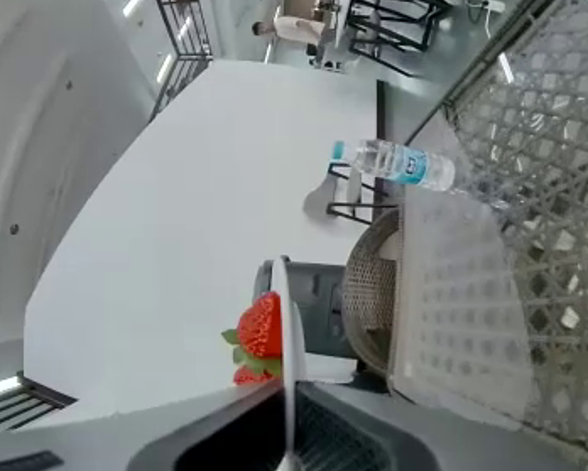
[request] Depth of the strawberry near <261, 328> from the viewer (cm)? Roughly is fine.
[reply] 12 cm
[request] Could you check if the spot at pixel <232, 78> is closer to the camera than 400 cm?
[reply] Yep
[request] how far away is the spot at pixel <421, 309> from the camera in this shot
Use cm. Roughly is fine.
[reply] 45 cm
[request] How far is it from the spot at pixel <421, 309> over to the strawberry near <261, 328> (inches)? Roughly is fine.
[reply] 17 in
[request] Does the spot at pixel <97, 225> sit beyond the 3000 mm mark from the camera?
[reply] Nope
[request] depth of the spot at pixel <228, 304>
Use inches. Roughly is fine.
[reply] 80 in
